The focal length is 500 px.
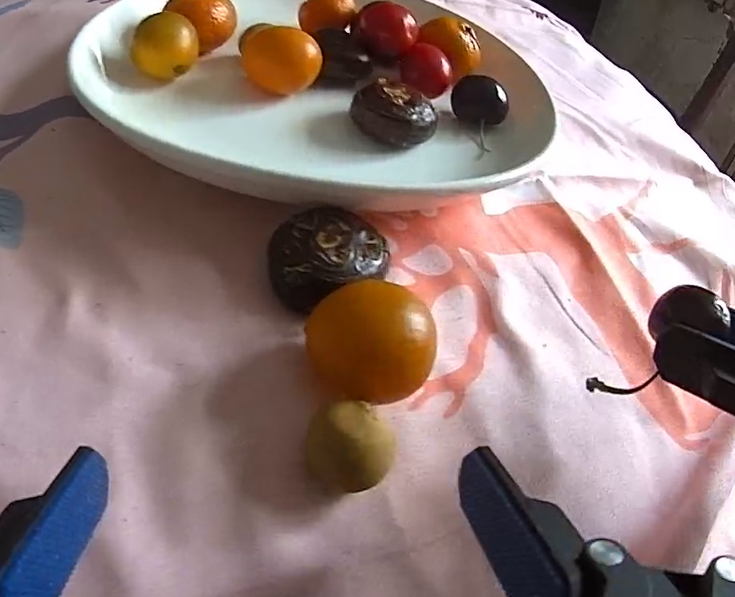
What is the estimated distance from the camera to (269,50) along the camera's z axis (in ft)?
0.692

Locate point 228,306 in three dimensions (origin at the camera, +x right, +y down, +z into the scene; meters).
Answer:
(-0.046, 0.002, 0.159)

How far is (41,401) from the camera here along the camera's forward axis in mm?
122

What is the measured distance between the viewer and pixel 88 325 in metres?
0.142

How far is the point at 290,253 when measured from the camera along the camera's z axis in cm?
15.7

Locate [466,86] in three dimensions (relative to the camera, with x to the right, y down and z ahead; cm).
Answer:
(5.5, -11.0, 23.9)

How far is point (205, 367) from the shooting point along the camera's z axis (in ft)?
0.472

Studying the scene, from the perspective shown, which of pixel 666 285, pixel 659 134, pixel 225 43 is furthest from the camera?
pixel 659 134

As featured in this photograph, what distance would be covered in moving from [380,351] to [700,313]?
107mm

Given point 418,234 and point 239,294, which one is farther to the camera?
point 418,234

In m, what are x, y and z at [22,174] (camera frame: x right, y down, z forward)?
(-0.149, -0.057, 0.174)

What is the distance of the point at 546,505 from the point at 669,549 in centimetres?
10.2

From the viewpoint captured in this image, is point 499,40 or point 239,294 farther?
point 499,40

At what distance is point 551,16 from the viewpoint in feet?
1.490

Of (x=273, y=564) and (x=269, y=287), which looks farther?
(x=269, y=287)

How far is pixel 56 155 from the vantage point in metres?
0.184

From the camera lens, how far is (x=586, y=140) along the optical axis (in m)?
0.290

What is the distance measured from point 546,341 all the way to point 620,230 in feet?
0.336

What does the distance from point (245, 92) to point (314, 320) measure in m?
0.149

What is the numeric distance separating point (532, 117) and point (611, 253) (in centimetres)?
8.0

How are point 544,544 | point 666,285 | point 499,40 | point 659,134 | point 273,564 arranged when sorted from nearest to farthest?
point 544,544
point 273,564
point 666,285
point 499,40
point 659,134

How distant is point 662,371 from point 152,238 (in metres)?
0.183

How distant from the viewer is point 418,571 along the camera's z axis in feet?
0.398
